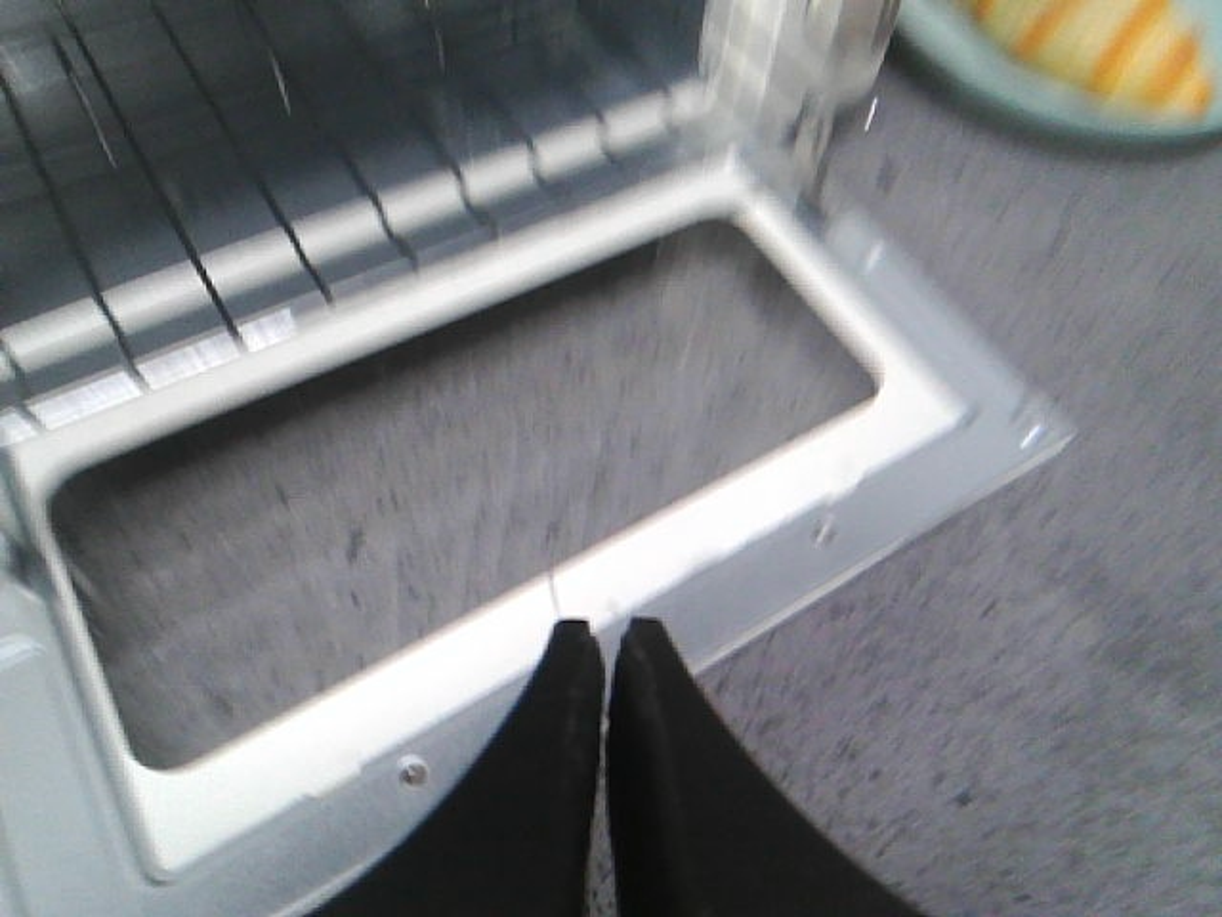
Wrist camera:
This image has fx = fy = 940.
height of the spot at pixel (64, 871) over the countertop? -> About 33 millimetres.
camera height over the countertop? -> About 249 millimetres.
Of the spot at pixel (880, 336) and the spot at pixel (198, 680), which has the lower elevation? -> The spot at pixel (198, 680).
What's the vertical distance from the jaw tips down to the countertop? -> About 136 millimetres.
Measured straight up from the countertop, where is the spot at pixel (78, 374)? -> About 42 millimetres.
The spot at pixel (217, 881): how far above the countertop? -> About 33 millimetres.
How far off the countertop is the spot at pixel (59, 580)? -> About 36 millimetres.
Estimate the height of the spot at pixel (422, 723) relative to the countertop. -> About 34 millimetres.
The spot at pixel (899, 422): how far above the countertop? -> About 34 millimetres.
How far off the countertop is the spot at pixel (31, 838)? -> About 34 millimetres.
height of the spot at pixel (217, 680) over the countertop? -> About 0 millimetres.
